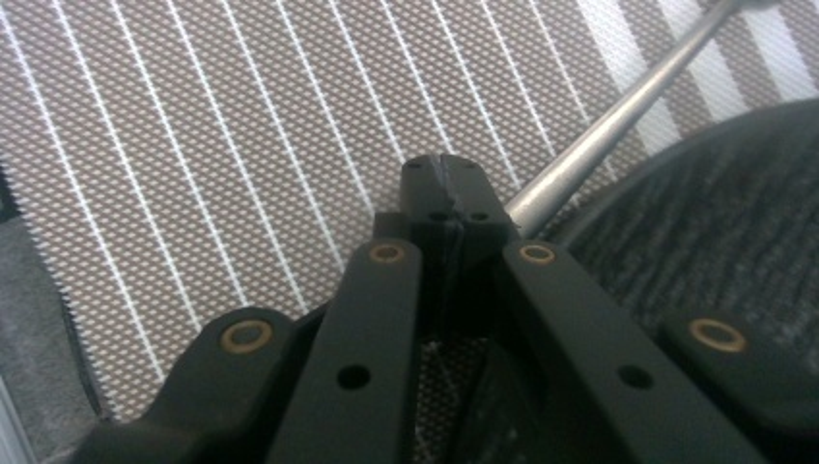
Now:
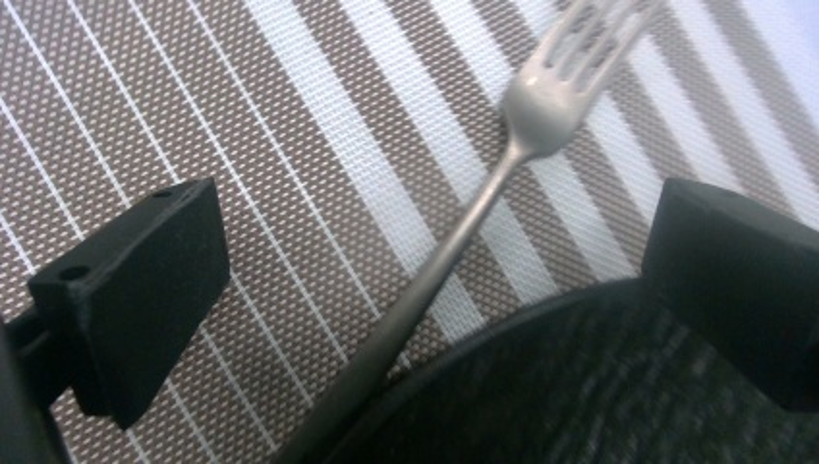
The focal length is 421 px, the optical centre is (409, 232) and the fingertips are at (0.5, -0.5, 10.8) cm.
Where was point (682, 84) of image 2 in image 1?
out of view
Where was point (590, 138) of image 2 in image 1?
out of view
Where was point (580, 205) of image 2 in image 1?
[789, 60]
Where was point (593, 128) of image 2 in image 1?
out of view
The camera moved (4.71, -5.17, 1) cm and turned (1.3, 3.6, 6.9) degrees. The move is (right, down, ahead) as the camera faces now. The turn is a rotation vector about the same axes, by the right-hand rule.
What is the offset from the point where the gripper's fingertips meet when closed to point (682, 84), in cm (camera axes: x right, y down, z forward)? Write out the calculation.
Match in image 1: out of view, so can't triangulate
Depth ≈ 12.7 cm
Right of the camera = (x - centre x) × depth / focal length = (682 - 409) × 12.7 / 421 = 8.2 cm
Down from the camera = (y - centre y) × depth / focal length = (84 - 232) × 12.7 / 421 = -4.5 cm
Offset = (right, down, depth) - fingertips = (8.2, -4.5, 12.7) - (0.5, -0.5, 10.8) = (7.7, -4.0, 1.9) cm
Would the fingertips close on that exact spot? no
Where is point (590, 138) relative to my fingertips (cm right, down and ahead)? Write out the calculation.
Match in image 1: out of view, so can't triangulate
Depth ≈ 12.1 cm
Right of the camera = (x - centre x) × depth / focal length = (590 - 409) × 12.1 / 421 = 5.2 cm
Down from the camera = (y - centre y) × depth / focal length = (138 - 232) × 12.1 / 421 = -2.7 cm
Offset = (right, down, depth) - fingertips = (5.2, -2.7, 12.1) - (0.5, -0.5, 10.8) = (4.7, -2.2, 1.3) cm
Would the fingertips close on that exact spot? no
